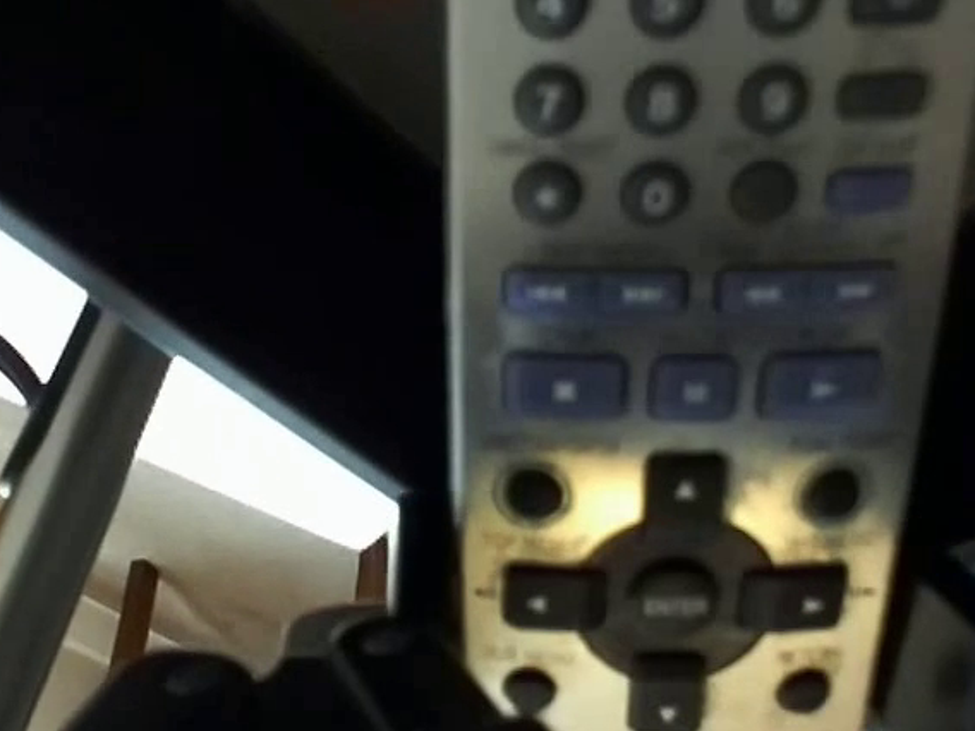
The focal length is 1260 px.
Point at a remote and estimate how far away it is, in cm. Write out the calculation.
Location: (687, 344)
Edges: (448, 314), (939, 314)
Size in pixels = 939 - 448 = 491 px
Real size: about 4.9 cm
Depth = focal length * real size / size in pixels = 1260 * 4.9 / 491 = 12.6 cm
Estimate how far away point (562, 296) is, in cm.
12.5
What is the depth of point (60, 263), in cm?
15.7
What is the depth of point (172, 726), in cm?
10.9
